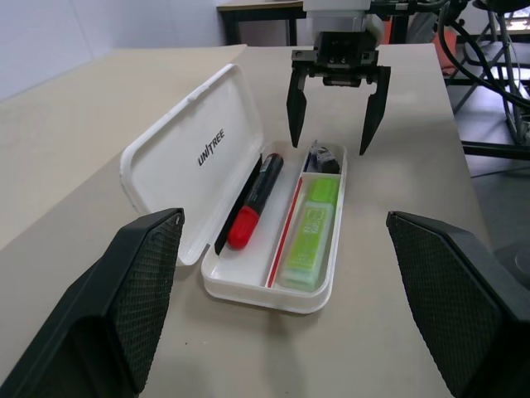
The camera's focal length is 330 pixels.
I'm curious how wide the red marker located at (256, 201) is.
1.7 cm
i need the depth for the green marker located at (309, 233)
Its depth is about 25.3 cm.
what is distance of the red marker located at (256, 201) to the camera
28.0 cm.
